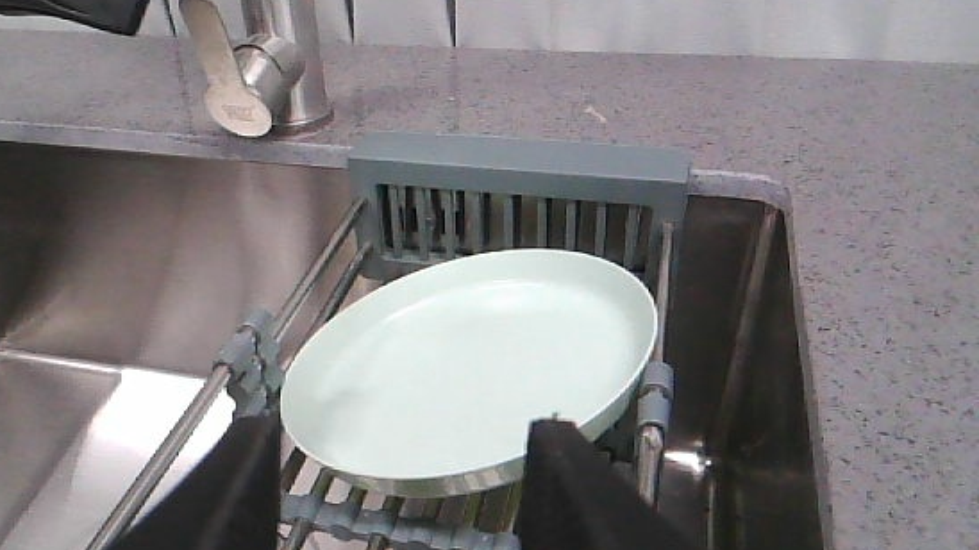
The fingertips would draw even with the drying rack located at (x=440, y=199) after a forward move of 40.8 cm.
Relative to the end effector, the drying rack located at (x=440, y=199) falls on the right.
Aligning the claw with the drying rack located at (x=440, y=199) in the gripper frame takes 2.6 cm to the right and 8.8 cm down.
